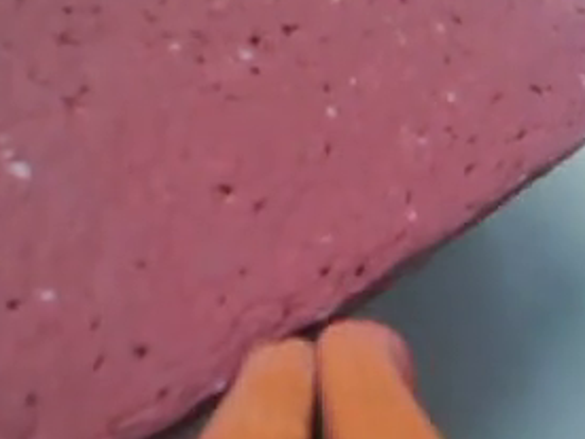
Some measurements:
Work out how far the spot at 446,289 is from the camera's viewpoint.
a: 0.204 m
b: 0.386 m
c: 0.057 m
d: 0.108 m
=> a
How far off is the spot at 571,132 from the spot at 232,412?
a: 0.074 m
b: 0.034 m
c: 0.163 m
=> a
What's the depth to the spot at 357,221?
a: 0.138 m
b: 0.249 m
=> a
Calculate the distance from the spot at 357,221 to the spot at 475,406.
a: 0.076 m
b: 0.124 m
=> a
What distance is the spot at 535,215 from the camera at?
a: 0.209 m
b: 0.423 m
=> a
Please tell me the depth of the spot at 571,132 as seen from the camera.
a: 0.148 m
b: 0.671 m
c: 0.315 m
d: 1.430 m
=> a
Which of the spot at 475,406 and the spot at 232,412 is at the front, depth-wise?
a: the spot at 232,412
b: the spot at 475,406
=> a
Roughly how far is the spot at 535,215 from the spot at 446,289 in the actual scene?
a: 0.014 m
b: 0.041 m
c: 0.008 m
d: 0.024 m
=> d
